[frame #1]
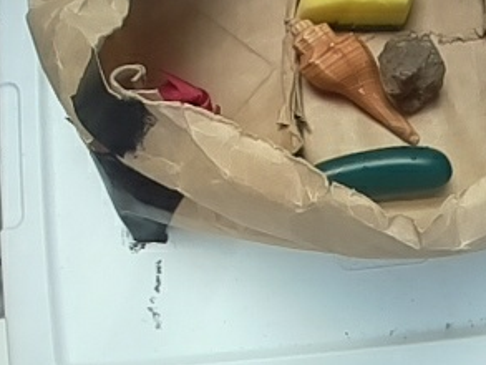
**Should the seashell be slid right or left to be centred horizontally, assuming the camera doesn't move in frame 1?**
left

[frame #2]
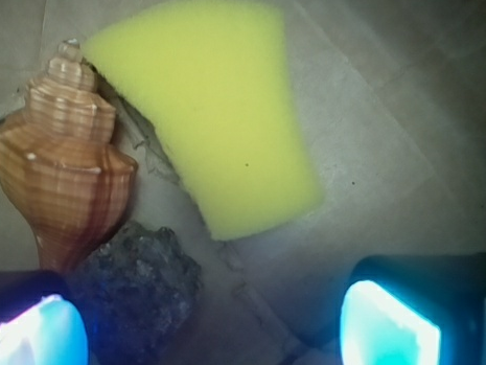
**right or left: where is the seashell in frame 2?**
left

